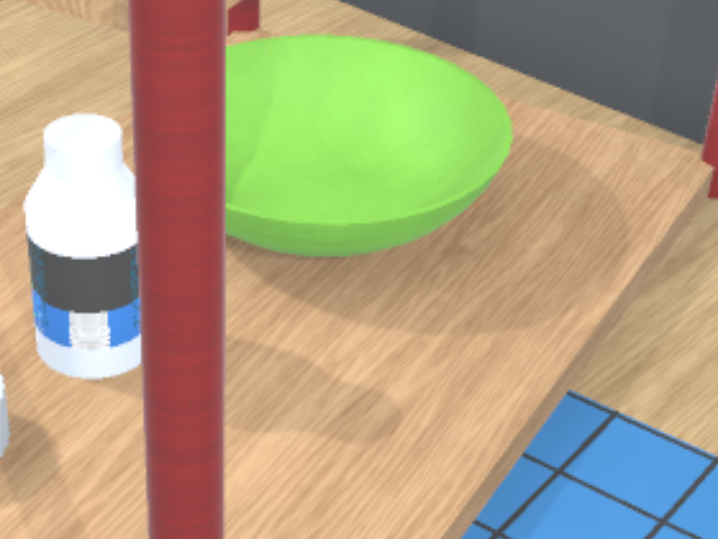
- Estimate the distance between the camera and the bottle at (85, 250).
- Roughly 63.7 cm.
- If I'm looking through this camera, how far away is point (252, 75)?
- Roughly 82.5 cm.
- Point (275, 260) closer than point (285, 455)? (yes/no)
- No.
